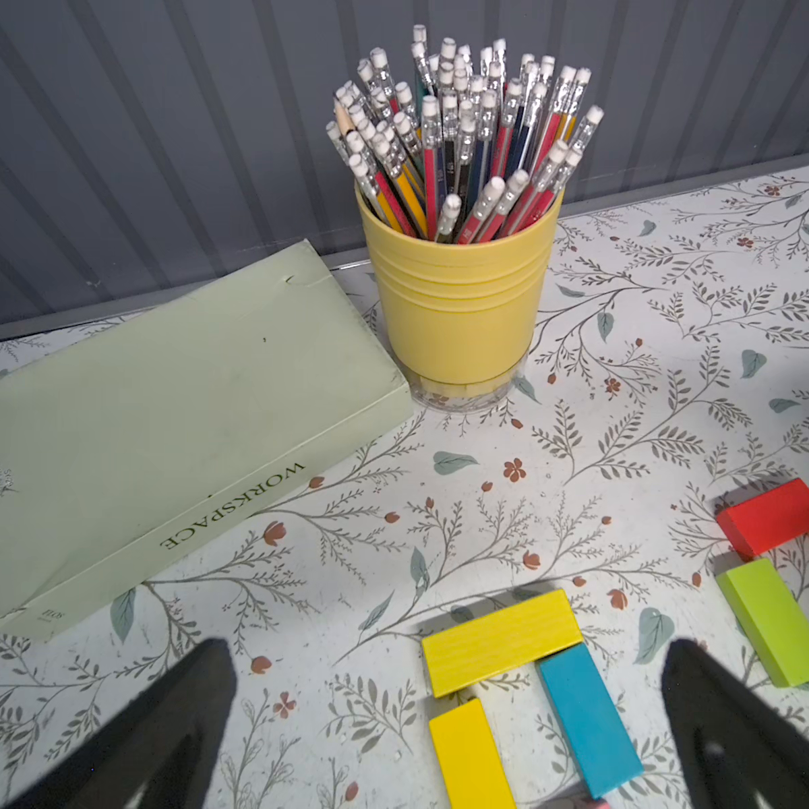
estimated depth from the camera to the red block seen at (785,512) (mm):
291
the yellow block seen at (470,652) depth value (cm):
25.8
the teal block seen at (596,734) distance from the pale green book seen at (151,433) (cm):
31.9
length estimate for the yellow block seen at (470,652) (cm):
8.8
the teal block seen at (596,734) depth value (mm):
236
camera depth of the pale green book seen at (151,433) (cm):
30.6
